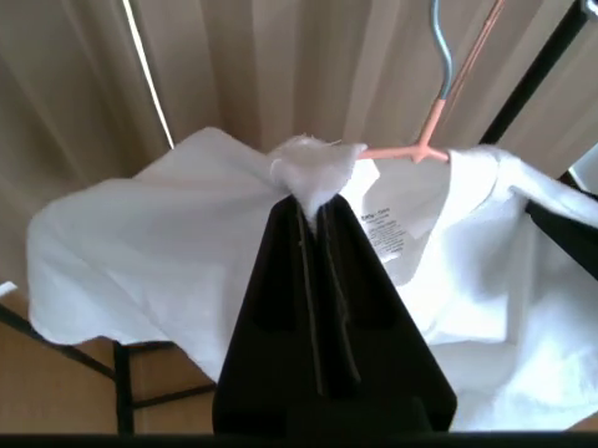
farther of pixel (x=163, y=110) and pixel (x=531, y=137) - Pixel (x=531, y=137).
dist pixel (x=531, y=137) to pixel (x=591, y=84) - 19.3 centimetres.
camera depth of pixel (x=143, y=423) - 114.4 centimetres.
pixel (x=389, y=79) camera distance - 83.8 centimetres.
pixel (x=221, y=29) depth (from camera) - 64.7 centimetres.
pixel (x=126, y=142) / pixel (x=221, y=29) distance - 32.4 centimetres.
